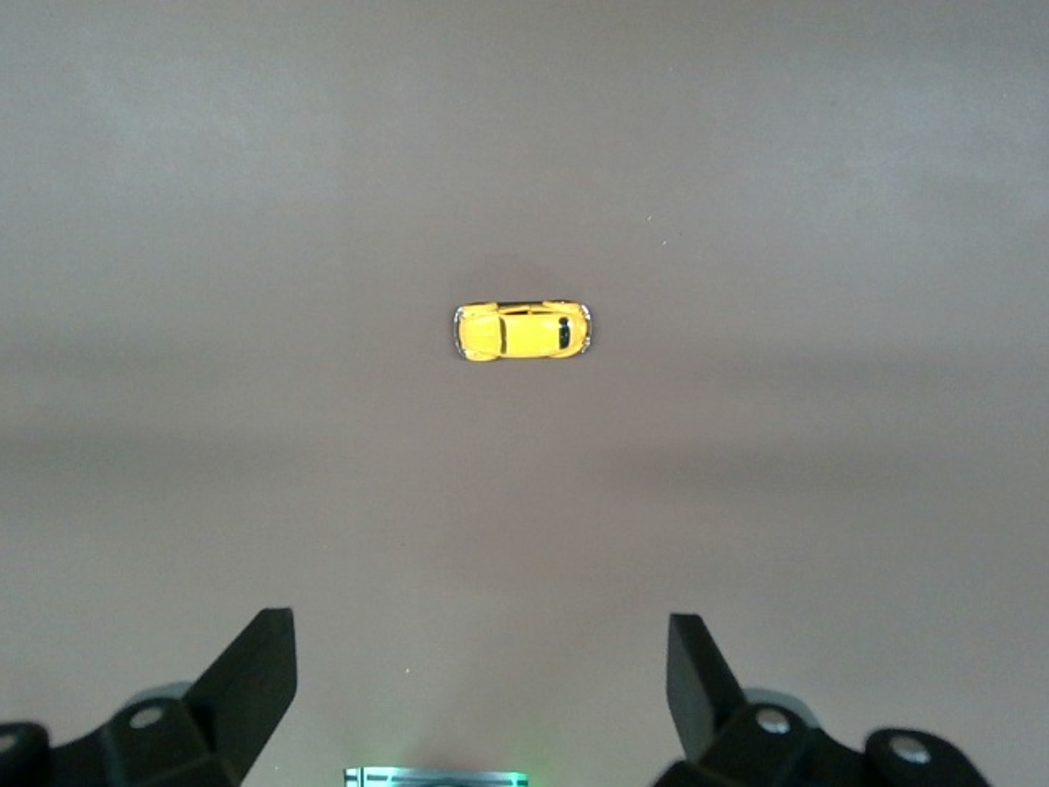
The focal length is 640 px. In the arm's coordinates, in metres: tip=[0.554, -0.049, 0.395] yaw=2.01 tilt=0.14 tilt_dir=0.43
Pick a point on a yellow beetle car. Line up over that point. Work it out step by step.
Yellow beetle car: pixel (522, 330)
Where the gripper would land: (510, 356)
Gap right in the picture ≈ 0.009 m
Gap up in the picture ≈ 0.022 m
Picture right, in the arm's axes = (cos(yaw), sin(yaw)) = (cos(2.01), sin(2.01)) = (-0.425, 0.905)
Picture up, in the arm's axes = (-sin(yaw), cos(yaw)) = (-0.905, -0.425)
Move = gap right * picture right + gap up * picture up = 0.009 * (-0.425, 0.905) + 0.022 * (-0.905, -0.425) = (-0.024, -0.001) m
Target = tip + move = (0.554, -0.049) + (-0.024, -0.001) = (0.530, -0.050) m
Length of the move = sqrt((-0.024)^2 + (-0.001)^2) = 0.024 m
Lined up already (within 0.02 m)? 0.024 >= 0.02, so no
